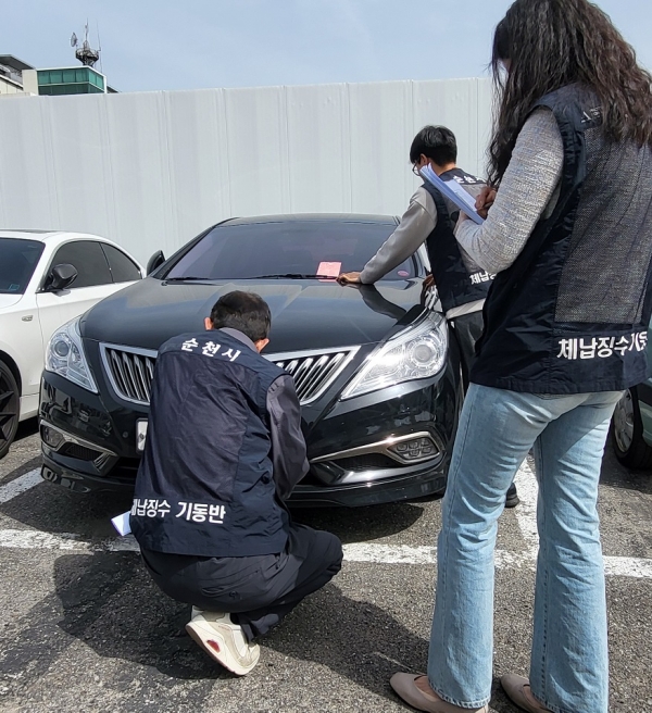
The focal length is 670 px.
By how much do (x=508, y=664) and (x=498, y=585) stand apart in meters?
0.49

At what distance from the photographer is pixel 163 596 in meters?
2.47

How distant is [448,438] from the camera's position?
2713mm

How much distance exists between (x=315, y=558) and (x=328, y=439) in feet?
1.66

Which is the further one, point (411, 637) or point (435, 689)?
point (411, 637)

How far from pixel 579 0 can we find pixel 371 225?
2.77 meters

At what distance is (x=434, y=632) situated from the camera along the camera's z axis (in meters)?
1.79

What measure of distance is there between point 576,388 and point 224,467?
1.00 metres

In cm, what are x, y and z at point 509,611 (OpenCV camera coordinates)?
(65, 90, 236)

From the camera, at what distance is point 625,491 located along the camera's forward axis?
360 cm

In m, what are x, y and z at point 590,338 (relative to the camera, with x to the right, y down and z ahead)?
(0.61, -0.04, 1.53)

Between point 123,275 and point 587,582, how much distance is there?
5.02 metres

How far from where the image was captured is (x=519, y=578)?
8.51ft

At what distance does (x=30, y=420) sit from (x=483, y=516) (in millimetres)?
4350

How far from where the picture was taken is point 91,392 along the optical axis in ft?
8.99

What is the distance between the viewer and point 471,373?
1692 mm

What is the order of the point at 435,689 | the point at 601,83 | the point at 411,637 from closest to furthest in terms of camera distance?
the point at 601,83 < the point at 435,689 < the point at 411,637

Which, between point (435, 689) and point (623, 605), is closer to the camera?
point (435, 689)

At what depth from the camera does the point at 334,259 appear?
3828mm

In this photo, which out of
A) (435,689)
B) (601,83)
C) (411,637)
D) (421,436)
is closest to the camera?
(601,83)

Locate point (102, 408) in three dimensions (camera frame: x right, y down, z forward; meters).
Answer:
(-0.90, 0.21, 2.69)

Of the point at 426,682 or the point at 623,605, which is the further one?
the point at 623,605

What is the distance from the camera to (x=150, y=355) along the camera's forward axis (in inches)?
106
